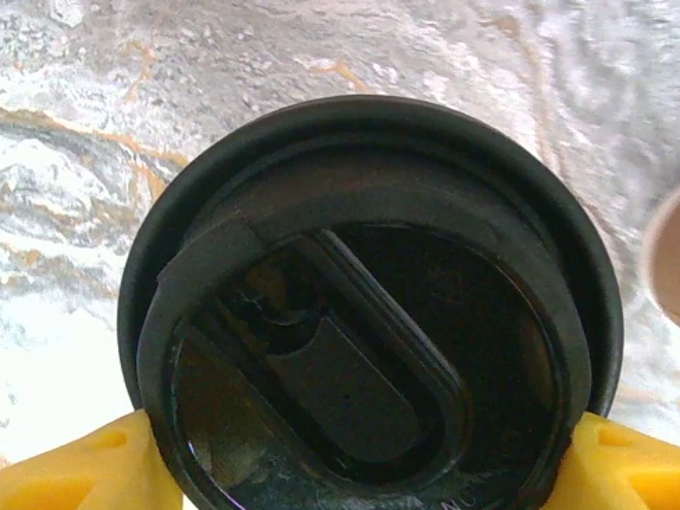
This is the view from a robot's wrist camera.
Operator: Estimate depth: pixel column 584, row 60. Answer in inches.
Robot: Estimated at 7.9 inches.
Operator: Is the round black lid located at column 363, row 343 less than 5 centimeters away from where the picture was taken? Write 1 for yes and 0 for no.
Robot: 0
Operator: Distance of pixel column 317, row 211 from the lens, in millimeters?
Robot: Around 73 millimeters.
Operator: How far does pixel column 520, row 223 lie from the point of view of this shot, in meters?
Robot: It's about 0.081 meters away.
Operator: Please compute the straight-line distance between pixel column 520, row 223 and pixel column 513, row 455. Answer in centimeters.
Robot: I'd say 3.7 centimeters.
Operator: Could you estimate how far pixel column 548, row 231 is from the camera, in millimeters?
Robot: It's roughly 90 millimeters from the lens.
